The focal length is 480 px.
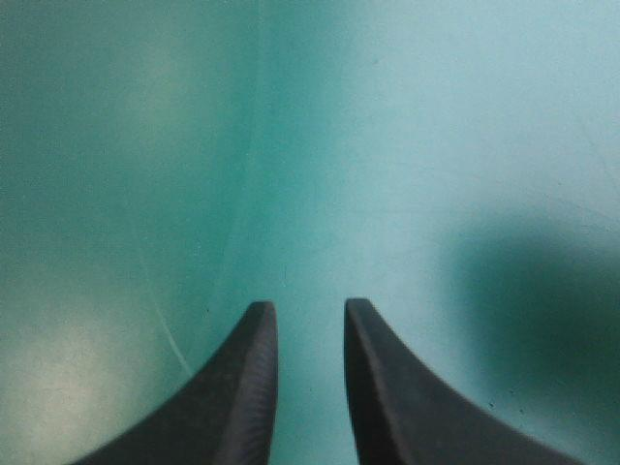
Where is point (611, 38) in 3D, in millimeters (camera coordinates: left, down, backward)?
(-211, -118, -334)

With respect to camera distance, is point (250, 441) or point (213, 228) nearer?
point (250, 441)

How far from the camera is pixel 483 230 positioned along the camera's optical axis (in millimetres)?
285

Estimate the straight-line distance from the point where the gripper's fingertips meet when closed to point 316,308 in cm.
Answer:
14.7

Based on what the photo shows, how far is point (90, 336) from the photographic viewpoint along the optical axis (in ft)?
0.83

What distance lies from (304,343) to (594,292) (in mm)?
170

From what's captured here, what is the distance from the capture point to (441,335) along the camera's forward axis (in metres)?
0.27

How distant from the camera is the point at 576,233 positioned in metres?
0.29

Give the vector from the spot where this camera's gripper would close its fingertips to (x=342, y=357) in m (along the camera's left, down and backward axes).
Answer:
(-0.018, 0.049, -0.138)

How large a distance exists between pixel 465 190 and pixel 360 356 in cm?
22.1

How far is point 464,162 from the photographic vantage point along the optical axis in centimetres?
29.7

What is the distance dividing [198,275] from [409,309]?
119 mm

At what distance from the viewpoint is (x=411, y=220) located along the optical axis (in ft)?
0.93

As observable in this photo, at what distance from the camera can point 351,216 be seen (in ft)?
0.93

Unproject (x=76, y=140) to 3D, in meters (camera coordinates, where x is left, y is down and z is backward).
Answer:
(0.136, -0.040, -0.285)

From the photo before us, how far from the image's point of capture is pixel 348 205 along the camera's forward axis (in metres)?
0.28

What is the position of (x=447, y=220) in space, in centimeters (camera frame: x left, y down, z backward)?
(-8.4, 0.7, -28.5)

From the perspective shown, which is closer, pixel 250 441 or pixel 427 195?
pixel 250 441

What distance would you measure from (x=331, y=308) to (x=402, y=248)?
54mm

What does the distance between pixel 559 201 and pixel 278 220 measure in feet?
0.56

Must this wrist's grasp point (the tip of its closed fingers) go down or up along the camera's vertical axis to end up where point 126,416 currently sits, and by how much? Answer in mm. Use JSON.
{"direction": "down", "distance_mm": 73}

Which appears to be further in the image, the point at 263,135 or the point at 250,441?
the point at 263,135

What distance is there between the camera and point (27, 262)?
26.2cm

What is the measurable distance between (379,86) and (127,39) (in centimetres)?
16.4

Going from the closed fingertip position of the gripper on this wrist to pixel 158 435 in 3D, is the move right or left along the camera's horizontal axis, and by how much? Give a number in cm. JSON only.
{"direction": "left", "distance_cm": 2.2}
